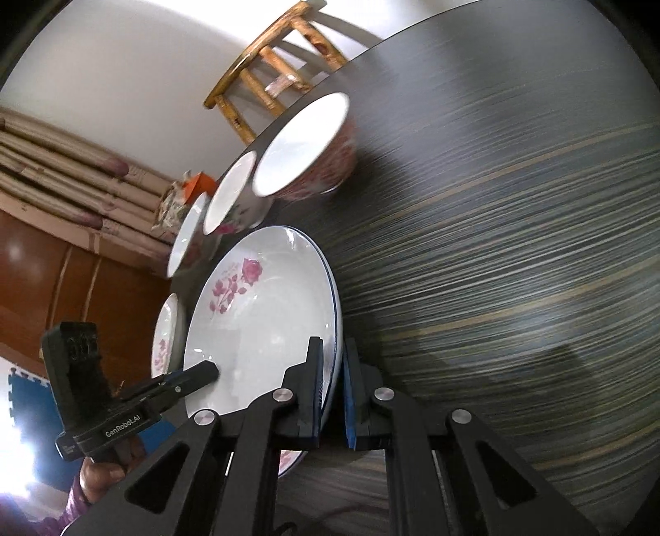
- Which has more distance from the camera: pixel x=163, y=363 or pixel x=113, y=261?
- Pixel x=113, y=261
- Please tell me the depth of pixel x=529, y=175 as seen from the camera. Use centimeters.
- 10 cm
- hey which is further back, pixel x=436, y=151 or pixel x=299, y=109
- Pixel x=299, y=109
- Let me know the depth of pixel x=324, y=443. Use centimeters.
- 14 cm
- Range to pixel x=525, y=345? Use centimeters.
- 9 cm
